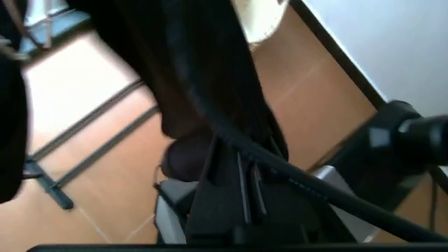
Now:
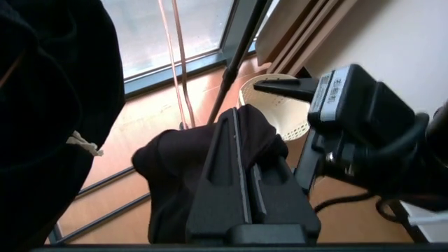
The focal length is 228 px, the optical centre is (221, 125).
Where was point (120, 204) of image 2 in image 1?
[104, 142]
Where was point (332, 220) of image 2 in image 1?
[313, 116]
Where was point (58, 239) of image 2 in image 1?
[53, 185]
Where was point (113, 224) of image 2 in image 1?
[102, 161]
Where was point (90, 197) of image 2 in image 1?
[71, 141]
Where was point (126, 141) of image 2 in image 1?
[90, 79]
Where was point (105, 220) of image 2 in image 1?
[93, 159]
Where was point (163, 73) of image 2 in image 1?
out of view
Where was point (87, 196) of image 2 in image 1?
[68, 141]
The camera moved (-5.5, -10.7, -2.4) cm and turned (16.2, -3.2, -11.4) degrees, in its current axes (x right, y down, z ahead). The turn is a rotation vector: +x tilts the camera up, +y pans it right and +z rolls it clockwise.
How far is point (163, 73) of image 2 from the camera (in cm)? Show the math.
Match in image 1: out of view, so can't triangulate
Depth: about 144.5 cm
